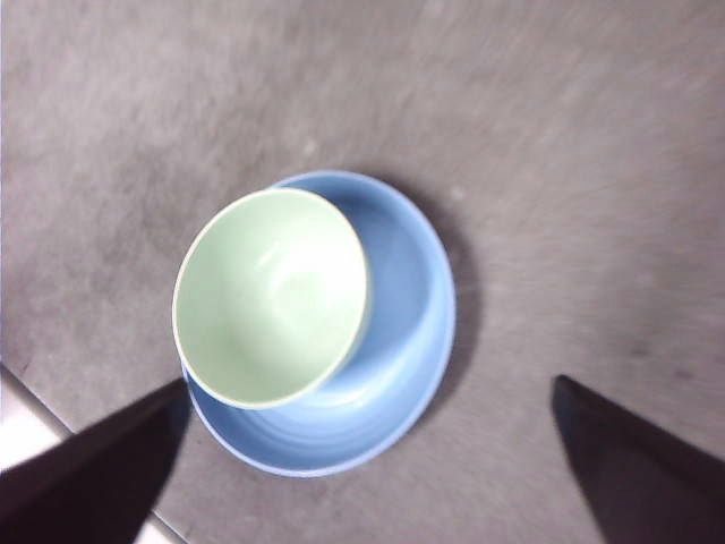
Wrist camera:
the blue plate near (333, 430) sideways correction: Left by 1.0 inches.
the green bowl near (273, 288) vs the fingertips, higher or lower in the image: Higher.
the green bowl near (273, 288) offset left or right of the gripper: Left by 2.7 inches.
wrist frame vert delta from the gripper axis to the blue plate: Down by 5.5 inches.
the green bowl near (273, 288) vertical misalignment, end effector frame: Down by 2.8 inches.
